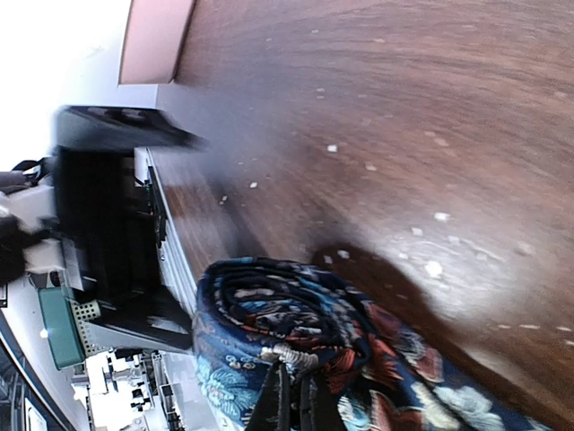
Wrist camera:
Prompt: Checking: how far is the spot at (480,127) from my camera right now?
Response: About 6.7 centimeters.

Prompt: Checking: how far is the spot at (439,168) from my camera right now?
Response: About 8.0 centimeters.

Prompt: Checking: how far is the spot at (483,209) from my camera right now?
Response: About 6.9 centimeters.

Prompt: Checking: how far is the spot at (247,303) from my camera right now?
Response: About 10.1 centimeters.

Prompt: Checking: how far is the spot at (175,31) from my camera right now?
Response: About 33.1 centimeters.

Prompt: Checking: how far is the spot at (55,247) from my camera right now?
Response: About 14.4 centimeters.

